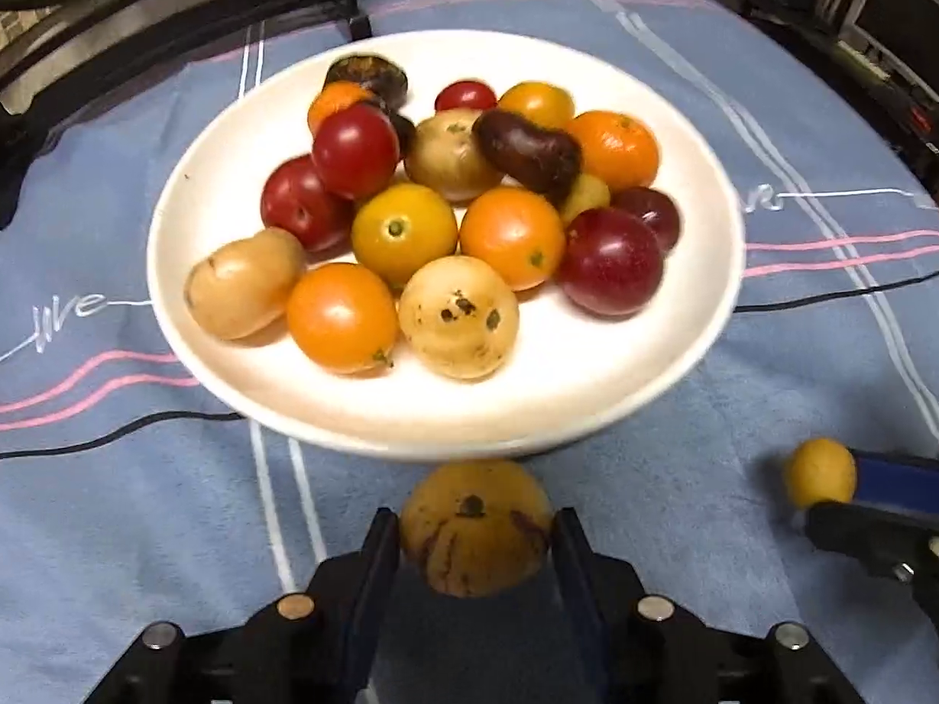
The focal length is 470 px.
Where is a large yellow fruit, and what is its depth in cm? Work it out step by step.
Location: (474, 528)
Endpoints: (402, 535), (552, 522)
Size in pixels = sqrt((552 - 402)^2 + (535 - 522)^2) = 151 px
Physical size: about 3.9 cm
Depth = focal length * physical size / size in pixels = 470 * 3.9 / 151 = 12.1 cm
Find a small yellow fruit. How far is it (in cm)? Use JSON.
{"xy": [818, 473], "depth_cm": 11.5}
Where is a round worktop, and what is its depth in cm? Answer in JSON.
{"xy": [92, 526], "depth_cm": 13.6}
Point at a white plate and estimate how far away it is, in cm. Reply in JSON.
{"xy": [696, 343], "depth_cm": 14.1}
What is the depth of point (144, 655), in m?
0.06
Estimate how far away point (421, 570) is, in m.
0.11
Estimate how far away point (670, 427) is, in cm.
16.1
